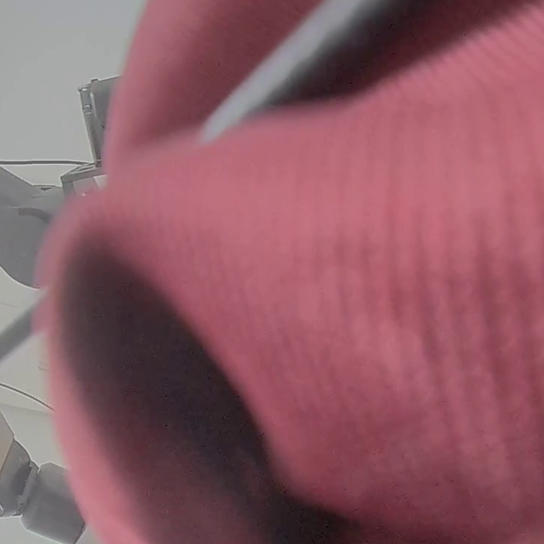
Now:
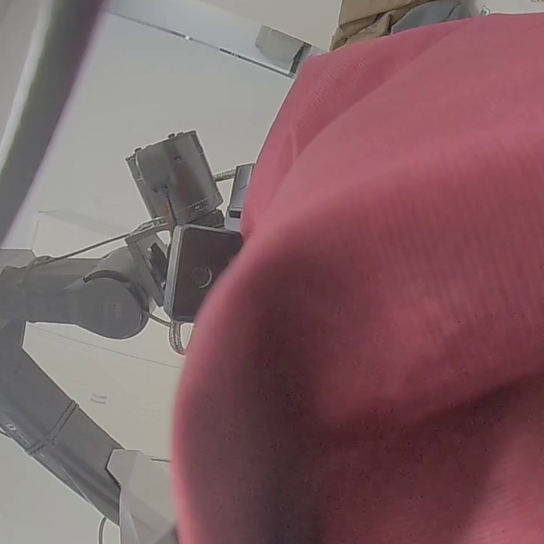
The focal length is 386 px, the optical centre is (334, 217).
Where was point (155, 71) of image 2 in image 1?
[90, 19]
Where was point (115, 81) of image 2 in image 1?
[48, 32]
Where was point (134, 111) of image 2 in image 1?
[68, 62]
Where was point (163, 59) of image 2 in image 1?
[98, 7]
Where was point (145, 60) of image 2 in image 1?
[79, 8]
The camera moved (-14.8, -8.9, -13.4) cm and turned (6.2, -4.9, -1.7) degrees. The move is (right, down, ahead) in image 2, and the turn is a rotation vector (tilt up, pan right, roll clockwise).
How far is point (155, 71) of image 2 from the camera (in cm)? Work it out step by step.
Same point in image 1: (90, 19)
Lens distortion: too large to triangulate
Estimated depth ~ 306.4 cm
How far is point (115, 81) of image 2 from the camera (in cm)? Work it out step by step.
Same point in image 1: (48, 32)
Lens distortion: too large to triangulate
Estimated depth ~ 289.9 cm
